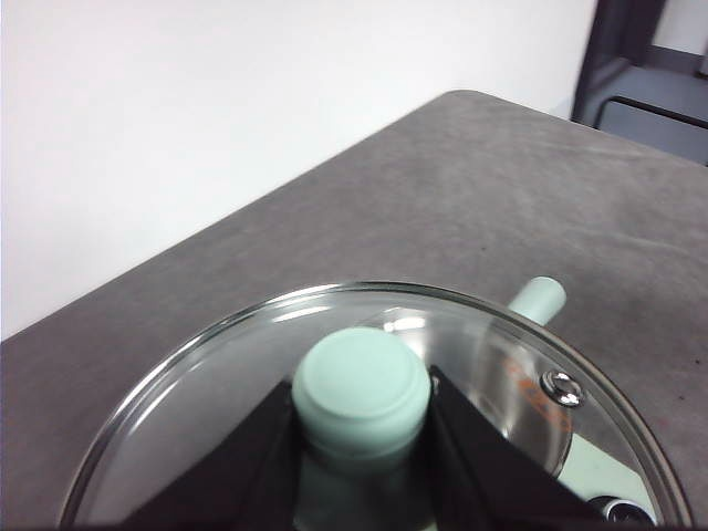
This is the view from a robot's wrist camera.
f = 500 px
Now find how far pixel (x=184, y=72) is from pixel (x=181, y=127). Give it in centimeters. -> Approximately 5.8 cm.
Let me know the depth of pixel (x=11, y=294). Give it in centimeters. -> Approximately 49.9 cm.
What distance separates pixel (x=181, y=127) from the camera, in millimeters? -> Approximately 551 mm.
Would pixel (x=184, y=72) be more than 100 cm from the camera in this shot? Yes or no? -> No.
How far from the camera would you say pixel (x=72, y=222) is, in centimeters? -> Approximately 51.1 cm.
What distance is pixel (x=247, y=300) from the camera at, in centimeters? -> Approximately 55.0 cm.
